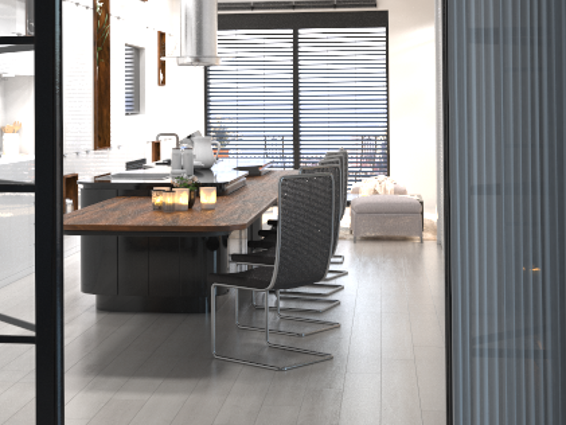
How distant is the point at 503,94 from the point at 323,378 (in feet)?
9.28

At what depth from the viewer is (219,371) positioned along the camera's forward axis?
6.32 metres

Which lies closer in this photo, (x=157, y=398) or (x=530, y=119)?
(x=530, y=119)

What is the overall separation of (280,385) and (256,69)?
36.3 feet

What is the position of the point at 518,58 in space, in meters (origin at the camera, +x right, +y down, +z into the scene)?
(0.71, -0.47, 3.64)

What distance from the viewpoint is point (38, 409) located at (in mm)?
4134

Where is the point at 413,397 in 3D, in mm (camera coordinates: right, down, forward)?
(607, 863, 5835)

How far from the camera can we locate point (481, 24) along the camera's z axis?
364cm

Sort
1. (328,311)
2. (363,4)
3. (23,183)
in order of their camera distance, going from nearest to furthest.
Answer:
1. (23,183)
2. (328,311)
3. (363,4)

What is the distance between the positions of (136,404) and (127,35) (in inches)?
334

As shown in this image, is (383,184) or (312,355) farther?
(383,184)

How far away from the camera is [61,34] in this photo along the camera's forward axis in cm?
402

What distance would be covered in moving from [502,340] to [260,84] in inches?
527

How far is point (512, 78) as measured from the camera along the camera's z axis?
3675 millimetres

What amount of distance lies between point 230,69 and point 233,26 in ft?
2.00

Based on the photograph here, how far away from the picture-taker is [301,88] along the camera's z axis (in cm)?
1686

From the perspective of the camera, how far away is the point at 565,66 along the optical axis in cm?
363

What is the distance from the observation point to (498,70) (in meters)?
3.68

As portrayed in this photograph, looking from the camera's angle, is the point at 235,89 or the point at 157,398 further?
the point at 235,89

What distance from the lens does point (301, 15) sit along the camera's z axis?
16.5m

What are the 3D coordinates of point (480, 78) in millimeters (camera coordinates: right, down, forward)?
(598, -408, 3665)

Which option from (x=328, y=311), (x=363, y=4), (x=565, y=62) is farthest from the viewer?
(x=363, y=4)

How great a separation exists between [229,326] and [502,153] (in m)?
4.18
